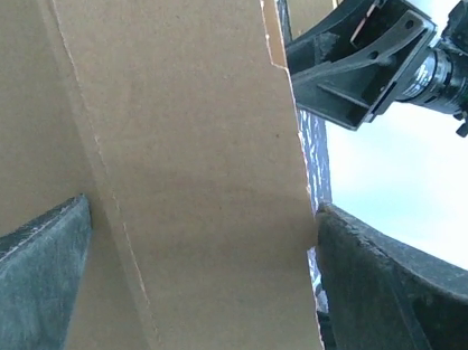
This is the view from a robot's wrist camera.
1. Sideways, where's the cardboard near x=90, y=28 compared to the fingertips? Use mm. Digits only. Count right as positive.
-32
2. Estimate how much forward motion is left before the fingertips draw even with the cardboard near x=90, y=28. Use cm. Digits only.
2.8
